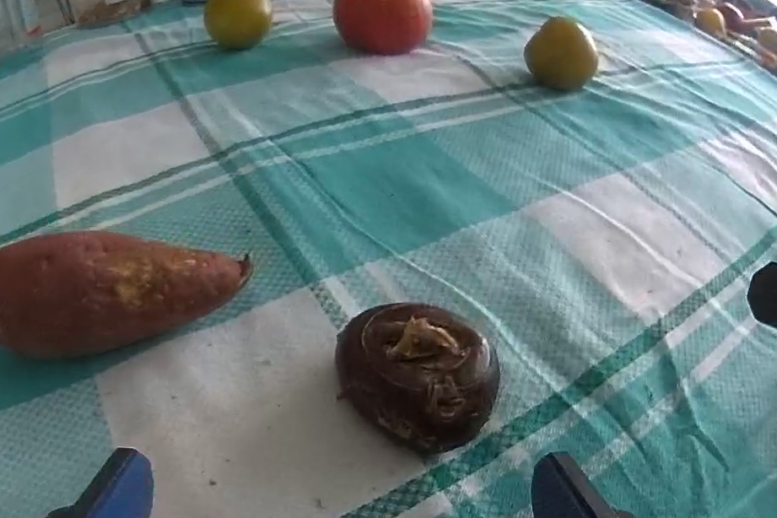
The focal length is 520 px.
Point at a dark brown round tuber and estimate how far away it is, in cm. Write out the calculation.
Pixel: (418, 377)
Edge pixels: (350, 321), (485, 424)
Size in pixels = √((485 - 350)² + (424 - 321)²) = 170 px
Physical size ≈ 4.6 cm
Distance = focal length × physical size / size in pixels = 520 × 4.6 / 170 = 14.1 cm
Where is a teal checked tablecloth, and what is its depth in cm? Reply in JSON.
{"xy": [430, 194], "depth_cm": 21.4}
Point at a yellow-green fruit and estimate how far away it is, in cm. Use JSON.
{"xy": [238, 17], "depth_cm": 30.8}
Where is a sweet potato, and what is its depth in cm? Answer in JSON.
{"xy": [101, 304], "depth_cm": 14.0}
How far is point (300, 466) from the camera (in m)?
0.135
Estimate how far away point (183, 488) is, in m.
0.130
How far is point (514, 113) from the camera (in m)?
0.268
